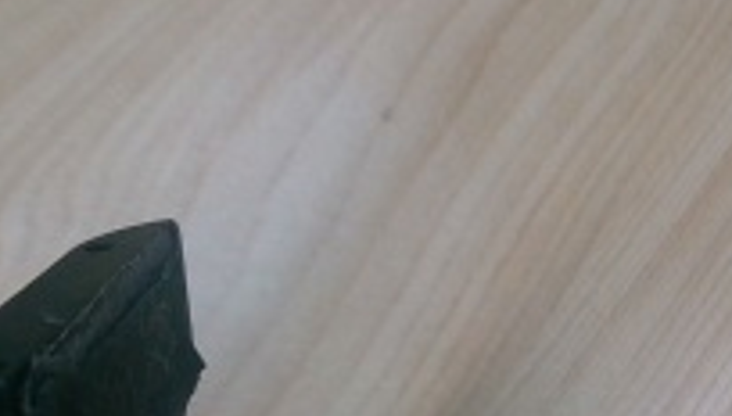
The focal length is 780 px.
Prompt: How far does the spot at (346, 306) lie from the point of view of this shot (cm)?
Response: 17.4 centimeters

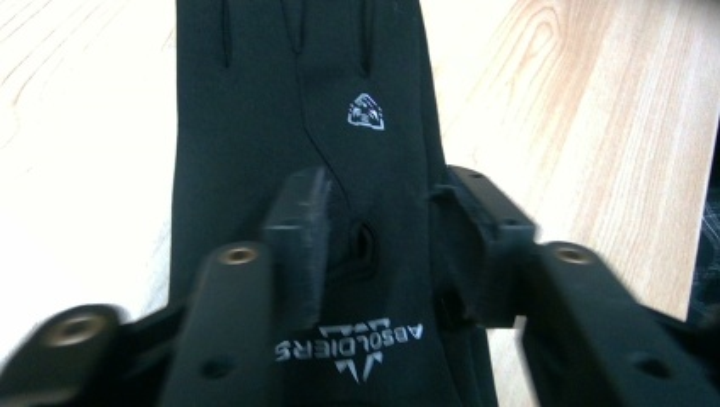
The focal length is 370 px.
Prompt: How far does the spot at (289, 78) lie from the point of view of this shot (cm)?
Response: 15.6 centimeters

